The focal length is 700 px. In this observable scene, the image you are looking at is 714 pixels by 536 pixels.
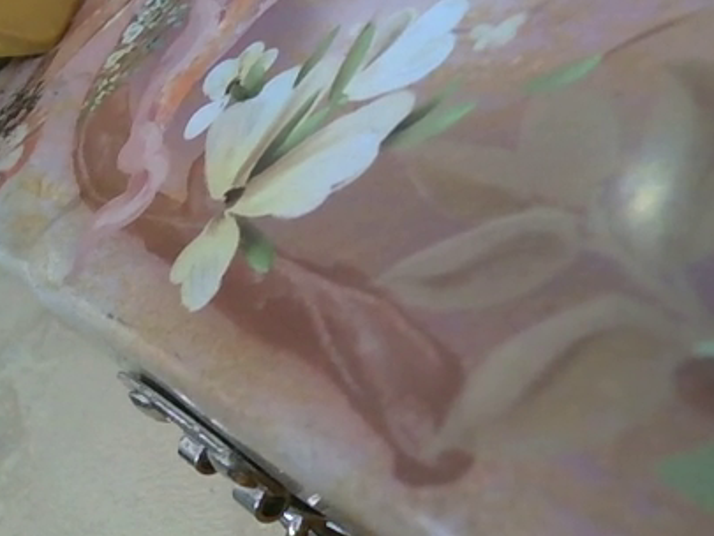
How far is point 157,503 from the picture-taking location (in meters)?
0.17

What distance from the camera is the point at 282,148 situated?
0.06 meters

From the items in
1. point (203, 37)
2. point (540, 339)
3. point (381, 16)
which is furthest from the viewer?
point (203, 37)

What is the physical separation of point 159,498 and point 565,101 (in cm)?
15.9

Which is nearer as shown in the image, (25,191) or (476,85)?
(476,85)

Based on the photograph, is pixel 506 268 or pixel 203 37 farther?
pixel 203 37

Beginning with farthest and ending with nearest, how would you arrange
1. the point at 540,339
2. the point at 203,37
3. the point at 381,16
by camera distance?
1. the point at 203,37
2. the point at 381,16
3. the point at 540,339

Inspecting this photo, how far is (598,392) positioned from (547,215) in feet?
0.04

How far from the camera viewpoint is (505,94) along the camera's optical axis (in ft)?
0.16

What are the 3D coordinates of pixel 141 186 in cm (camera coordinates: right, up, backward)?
(-2.2, 0.8, -7.3)

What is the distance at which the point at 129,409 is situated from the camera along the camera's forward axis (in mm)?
202

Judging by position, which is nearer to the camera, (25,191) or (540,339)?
(540,339)

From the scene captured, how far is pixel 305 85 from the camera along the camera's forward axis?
0.214 ft

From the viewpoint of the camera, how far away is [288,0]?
0.08 m

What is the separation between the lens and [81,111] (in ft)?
0.32

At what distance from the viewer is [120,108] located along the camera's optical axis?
0.293 ft

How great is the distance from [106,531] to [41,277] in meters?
0.13

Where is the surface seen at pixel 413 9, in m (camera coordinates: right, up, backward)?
(0.005, 0.022, -0.061)

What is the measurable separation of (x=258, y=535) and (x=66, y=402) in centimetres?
10.7

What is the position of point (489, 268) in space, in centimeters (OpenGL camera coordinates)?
(0.9, 0.0, -4.5)

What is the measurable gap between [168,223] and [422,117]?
2.7 cm

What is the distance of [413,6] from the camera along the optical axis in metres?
0.06

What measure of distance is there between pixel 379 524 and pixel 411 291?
16mm
